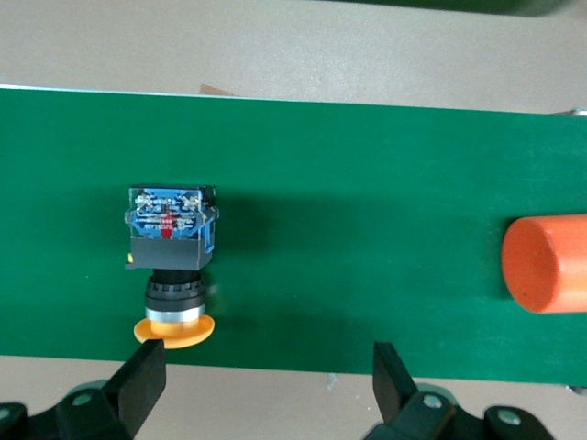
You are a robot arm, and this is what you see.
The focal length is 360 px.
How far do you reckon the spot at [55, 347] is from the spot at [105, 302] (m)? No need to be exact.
0.04 m.

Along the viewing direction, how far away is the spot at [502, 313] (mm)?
195 mm.

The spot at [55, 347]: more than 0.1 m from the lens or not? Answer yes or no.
Yes.

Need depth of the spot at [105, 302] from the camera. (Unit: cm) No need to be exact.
20 cm.

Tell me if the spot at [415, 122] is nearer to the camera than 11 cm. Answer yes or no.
No.

